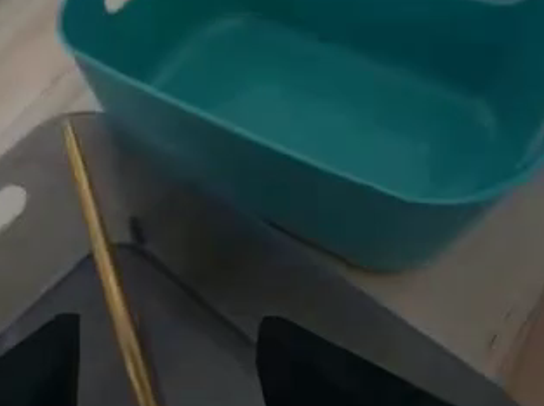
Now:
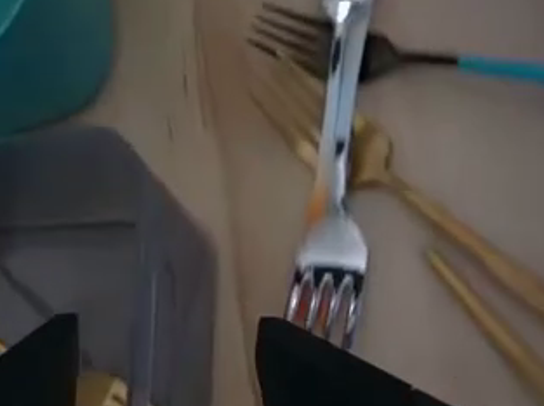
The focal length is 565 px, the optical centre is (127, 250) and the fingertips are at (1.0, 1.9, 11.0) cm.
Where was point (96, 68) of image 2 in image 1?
[411, 256]
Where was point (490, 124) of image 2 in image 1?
out of view
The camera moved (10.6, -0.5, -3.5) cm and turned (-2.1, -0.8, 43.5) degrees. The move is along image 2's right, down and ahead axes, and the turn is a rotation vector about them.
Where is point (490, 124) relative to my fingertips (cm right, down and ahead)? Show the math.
In image 1: out of view, so can't triangulate
Depth by eye ≈ 19.4 cm
Right of the camera ≈ 12.6 cm
Down from the camera ≈ -4.4 cm
Offset = (right, down, depth) - fingertips = (12.6, -4.4, 19.4) - (1.0, 1.9, 11.0) = (11.6, -6.3, 8.4) cm
Between the fingers? no
